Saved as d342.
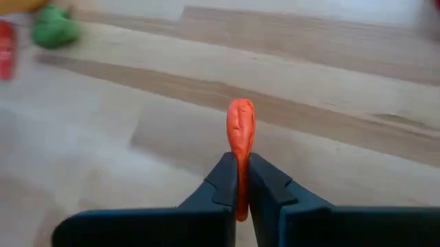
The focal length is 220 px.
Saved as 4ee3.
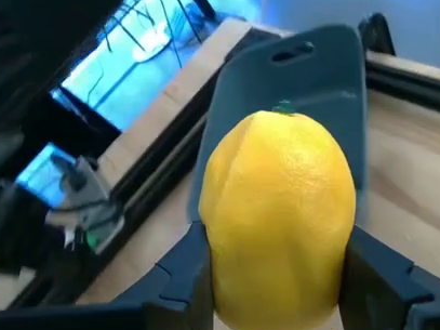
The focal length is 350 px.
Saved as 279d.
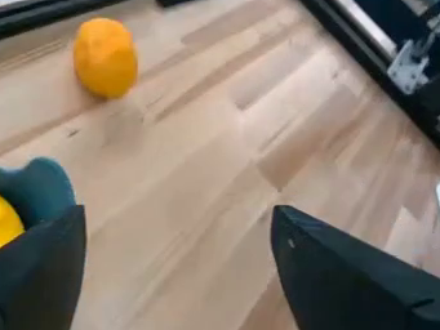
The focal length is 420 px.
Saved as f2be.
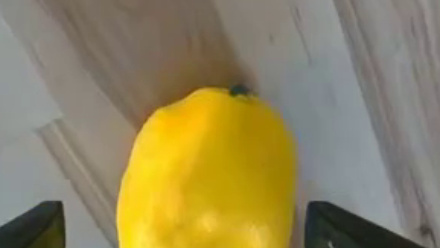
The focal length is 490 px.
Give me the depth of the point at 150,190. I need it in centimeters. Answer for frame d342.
14.5 cm

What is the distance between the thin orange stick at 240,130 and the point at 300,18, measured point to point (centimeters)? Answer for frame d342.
9.5 cm

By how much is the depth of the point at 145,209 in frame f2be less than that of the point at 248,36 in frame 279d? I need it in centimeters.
45.2 cm

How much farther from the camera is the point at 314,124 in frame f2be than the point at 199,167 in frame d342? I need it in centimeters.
2.6 cm

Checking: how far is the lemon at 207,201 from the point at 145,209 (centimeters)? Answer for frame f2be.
1.7 cm

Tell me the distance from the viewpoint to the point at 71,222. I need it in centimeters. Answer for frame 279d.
8.7 cm

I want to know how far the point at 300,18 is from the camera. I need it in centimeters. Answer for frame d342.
14.7 cm

